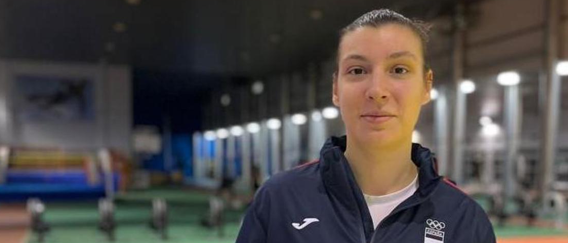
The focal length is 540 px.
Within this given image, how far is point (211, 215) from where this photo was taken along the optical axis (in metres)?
8.48

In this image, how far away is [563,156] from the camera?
1592cm

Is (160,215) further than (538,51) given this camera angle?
No

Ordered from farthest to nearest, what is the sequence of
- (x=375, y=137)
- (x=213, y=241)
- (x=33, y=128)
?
(x=33, y=128) > (x=213, y=241) > (x=375, y=137)

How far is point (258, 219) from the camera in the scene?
1.12 m

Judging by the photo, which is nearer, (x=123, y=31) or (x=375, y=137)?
(x=375, y=137)

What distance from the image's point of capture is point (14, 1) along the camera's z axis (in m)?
11.4

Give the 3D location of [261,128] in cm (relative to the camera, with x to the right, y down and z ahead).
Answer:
(-93, 29, 2270)

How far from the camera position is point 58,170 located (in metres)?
16.6

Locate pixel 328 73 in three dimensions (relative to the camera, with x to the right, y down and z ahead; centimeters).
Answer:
(113, -122, 1370)

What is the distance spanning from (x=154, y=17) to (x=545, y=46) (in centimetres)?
830

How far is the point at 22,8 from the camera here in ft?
39.1

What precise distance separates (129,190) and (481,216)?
19864mm

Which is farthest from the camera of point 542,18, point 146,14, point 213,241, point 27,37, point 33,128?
point 33,128

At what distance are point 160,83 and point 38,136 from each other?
7.54 meters

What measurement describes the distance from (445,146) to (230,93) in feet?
49.7

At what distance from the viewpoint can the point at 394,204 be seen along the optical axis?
1.14m

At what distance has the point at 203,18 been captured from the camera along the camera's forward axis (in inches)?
494

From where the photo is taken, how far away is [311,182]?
45.3 inches

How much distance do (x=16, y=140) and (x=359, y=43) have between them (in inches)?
771

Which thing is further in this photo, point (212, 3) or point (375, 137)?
point (212, 3)

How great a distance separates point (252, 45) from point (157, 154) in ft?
61.2

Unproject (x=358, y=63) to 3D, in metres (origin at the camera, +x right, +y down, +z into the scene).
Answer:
(0.15, -0.11, 1.07)
